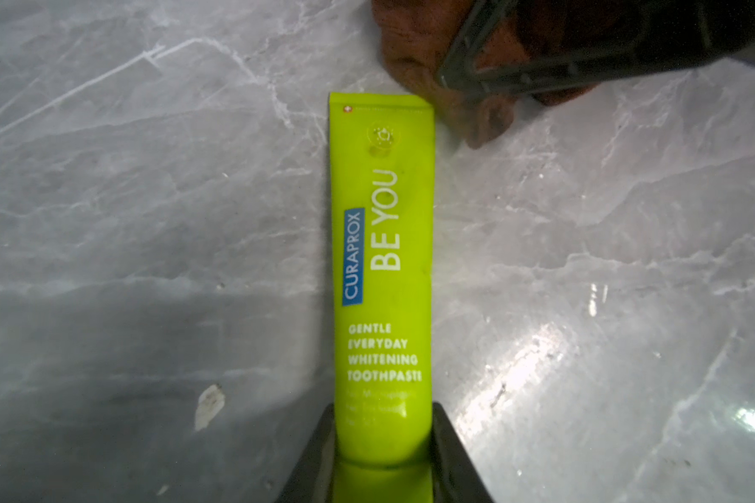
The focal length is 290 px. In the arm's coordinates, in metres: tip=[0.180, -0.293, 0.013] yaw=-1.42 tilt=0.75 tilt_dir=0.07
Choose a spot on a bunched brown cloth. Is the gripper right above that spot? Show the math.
Bunched brown cloth: pixel (413, 52)
Spot straight below the gripper: (390, 416)
Error right in the image: about 0.008 m
Error up in the image: about 0.126 m
Image right, in the arm's axes = (cos(yaw), sin(yaw)) = (cos(-1.42), sin(-1.42)) = (0.150, -0.989)
Image up, in the arm's axes = (-sin(yaw), cos(yaw)) = (0.989, 0.150)
Move = error right * image right + error up * image up = 0.008 * (0.150, -0.989) + 0.126 * (0.989, 0.150) = (0.126, 0.011) m
Target = tip + move = (0.180, -0.293) + (0.126, 0.011) = (0.306, -0.282) m
Distance to move = sqrt(0.126^2 + 0.011^2) = 0.126 m
Lined up (within 0.02 m)? 0.126 >= 0.02, so no
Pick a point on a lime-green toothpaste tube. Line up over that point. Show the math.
Lime-green toothpaste tube: pixel (383, 264)
Spot straight below the gripper: (390, 416)
Error right in the image: about -0.003 m
Error up in the image: about 0.045 m
Image right, in the arm's axes = (cos(yaw), sin(yaw)) = (cos(-1.42), sin(-1.42)) = (0.150, -0.989)
Image up, in the arm's axes = (-sin(yaw), cos(yaw)) = (0.989, 0.150)
Move = error right * image right + error up * image up = -0.003 * (0.150, -0.989) + 0.045 * (0.989, 0.150) = (0.044, 0.010) m
Target = tip + move = (0.180, -0.293) + (0.044, 0.010) = (0.224, -0.283) m
Distance to move = sqrt(0.044^2 + 0.010^2) = 0.045 m
Lined up to begin with (within 0.02 m)? 0.045 >= 0.02, so no
